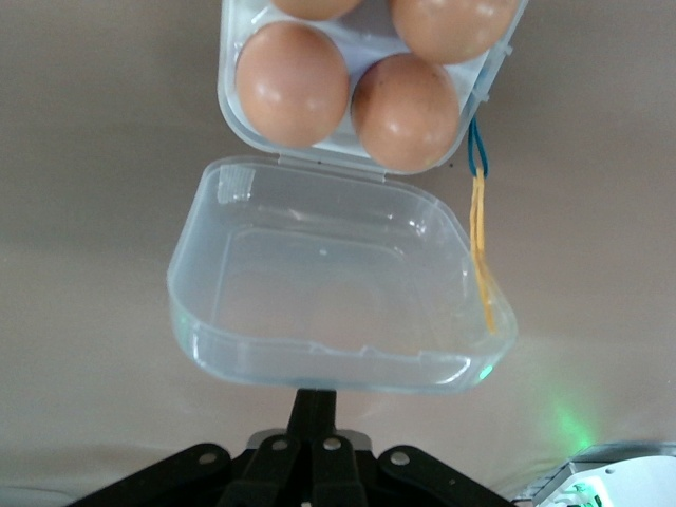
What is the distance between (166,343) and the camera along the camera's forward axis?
0.31 m

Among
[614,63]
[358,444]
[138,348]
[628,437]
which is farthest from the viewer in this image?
[628,437]

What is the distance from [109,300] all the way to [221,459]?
0.21 metres

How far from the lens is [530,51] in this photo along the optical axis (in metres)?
0.19

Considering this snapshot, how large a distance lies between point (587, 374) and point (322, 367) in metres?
0.40

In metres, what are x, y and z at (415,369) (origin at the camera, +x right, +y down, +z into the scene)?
(0.021, 0.031, 0.115)

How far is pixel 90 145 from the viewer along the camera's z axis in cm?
19.9

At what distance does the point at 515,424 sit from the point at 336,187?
0.42m

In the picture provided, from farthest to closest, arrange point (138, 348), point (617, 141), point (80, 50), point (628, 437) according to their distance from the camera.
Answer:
point (628, 437) > point (138, 348) > point (617, 141) > point (80, 50)

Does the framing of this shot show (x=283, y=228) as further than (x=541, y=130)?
No

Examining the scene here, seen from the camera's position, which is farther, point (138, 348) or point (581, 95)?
point (138, 348)

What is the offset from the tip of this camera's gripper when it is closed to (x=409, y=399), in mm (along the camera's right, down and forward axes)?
(78, 79, 242)

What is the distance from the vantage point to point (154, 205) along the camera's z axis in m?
0.23

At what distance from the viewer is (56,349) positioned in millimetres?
302

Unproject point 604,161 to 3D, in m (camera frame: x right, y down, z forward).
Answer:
(0.151, -0.055, 0.232)

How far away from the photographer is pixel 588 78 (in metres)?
0.20

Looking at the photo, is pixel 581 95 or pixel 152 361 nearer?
pixel 581 95

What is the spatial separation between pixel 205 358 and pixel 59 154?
160 mm

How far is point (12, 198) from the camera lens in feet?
0.70

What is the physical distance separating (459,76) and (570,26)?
6.8cm

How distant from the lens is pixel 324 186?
17.9cm

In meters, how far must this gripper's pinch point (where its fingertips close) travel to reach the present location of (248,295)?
0.06

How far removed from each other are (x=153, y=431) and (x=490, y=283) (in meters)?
0.39

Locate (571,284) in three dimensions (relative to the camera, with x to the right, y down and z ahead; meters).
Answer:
(0.174, 0.020, 0.306)

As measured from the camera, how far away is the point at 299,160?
0.578 feet

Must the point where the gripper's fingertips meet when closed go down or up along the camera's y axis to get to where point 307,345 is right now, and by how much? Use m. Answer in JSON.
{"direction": "up", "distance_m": 0.039}

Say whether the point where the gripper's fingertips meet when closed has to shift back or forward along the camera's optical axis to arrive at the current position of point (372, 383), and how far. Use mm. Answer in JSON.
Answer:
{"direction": "back", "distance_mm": 49}
